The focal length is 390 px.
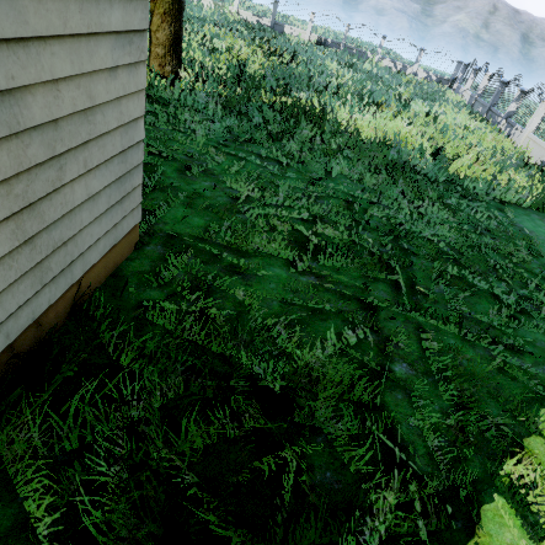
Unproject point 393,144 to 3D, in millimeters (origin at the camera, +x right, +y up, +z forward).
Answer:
(3729, 3865, 12702)

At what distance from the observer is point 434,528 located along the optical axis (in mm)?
2976

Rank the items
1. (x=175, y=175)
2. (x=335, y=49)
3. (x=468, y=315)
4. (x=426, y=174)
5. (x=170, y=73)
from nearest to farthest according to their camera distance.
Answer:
1. (x=468, y=315)
2. (x=175, y=175)
3. (x=426, y=174)
4. (x=170, y=73)
5. (x=335, y=49)

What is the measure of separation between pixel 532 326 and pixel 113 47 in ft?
21.2

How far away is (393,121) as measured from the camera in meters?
15.5

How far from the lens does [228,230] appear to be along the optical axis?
5998 mm

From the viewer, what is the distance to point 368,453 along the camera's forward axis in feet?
10.7

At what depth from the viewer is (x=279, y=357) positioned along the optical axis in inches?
154

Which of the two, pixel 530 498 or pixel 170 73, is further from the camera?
pixel 170 73

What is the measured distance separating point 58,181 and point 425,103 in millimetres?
22195

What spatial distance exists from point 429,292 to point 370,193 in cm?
348

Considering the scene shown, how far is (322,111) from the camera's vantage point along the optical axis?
44.6 feet

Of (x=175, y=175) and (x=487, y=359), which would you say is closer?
(x=487, y=359)

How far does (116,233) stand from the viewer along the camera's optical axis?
4463 millimetres

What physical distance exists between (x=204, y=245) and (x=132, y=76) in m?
2.21

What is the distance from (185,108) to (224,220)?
5.90 m

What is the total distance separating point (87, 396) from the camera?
117 inches

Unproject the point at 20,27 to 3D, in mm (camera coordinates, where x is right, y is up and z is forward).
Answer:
(-1457, 1393, 2465)

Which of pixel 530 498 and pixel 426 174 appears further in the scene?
pixel 426 174

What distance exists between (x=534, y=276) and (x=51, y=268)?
8.32 m

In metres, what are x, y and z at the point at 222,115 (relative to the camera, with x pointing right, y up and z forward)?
(-1.36, 4.17, 11.23)

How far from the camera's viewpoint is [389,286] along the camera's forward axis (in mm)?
6045

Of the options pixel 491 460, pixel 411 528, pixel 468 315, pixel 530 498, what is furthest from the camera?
pixel 468 315
